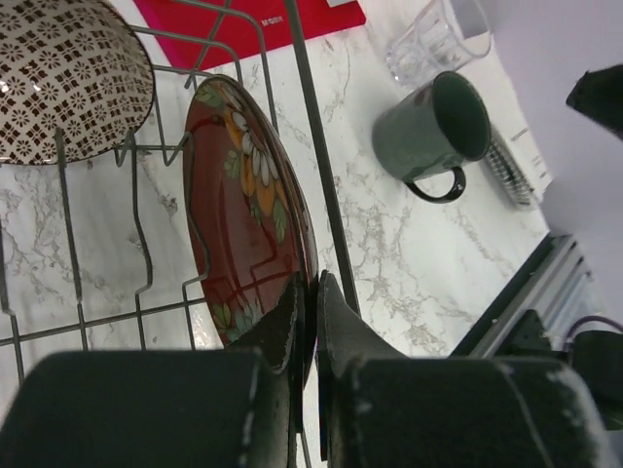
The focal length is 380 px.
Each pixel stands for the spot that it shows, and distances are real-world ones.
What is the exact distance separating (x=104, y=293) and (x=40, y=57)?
0.143 metres

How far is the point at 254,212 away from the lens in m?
0.173

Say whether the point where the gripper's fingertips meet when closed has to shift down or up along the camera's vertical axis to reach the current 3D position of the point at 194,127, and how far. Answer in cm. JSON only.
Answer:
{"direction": "up", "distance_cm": 7.6}

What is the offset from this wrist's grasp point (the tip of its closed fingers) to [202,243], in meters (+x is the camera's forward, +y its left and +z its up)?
(0.081, 0.067, 0.014)

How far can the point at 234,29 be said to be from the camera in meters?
0.337

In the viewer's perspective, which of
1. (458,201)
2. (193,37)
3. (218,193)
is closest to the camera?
(218,193)

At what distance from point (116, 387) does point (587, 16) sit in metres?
0.687

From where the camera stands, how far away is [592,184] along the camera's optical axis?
59.5cm

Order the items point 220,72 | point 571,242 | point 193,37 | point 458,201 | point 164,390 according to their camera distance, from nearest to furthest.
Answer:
point 164,390, point 193,37, point 220,72, point 458,201, point 571,242

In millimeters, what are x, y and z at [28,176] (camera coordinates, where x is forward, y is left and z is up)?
(235, 180, 37)

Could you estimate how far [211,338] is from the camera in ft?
0.918

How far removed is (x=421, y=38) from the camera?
1.358 ft

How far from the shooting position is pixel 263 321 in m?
0.097

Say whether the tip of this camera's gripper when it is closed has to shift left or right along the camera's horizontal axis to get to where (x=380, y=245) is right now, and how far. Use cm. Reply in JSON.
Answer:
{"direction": "right", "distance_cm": 6.6}

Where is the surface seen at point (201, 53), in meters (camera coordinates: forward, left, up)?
(0.313, 0.096, 0.151)

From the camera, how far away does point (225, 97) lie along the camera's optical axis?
6.65 inches

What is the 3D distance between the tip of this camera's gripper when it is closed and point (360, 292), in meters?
0.224

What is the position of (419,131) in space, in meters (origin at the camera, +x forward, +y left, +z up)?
(0.354, -0.095, 0.097)

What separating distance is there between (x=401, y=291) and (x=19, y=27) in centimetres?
35.4

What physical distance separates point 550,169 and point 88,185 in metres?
0.662

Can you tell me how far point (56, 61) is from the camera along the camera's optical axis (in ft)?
0.709

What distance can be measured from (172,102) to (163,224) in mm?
97

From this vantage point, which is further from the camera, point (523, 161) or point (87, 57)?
point (523, 161)

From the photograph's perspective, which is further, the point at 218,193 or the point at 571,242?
the point at 571,242

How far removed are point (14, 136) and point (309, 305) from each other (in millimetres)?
217

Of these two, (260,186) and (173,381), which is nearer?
(173,381)

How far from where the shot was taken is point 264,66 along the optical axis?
0.335 metres
